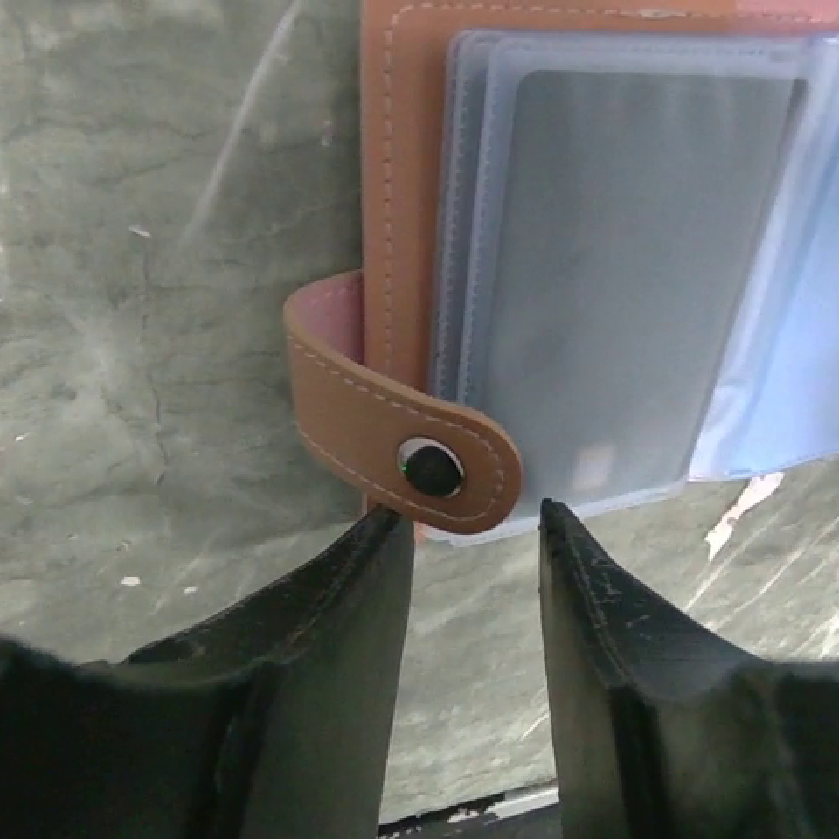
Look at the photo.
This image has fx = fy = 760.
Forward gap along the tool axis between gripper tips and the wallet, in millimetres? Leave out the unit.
29

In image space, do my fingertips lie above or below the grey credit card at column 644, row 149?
below

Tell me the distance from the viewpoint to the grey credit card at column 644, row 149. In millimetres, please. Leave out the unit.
116

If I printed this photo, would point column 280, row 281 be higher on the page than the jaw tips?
yes

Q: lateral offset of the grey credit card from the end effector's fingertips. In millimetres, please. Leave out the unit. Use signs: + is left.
-27

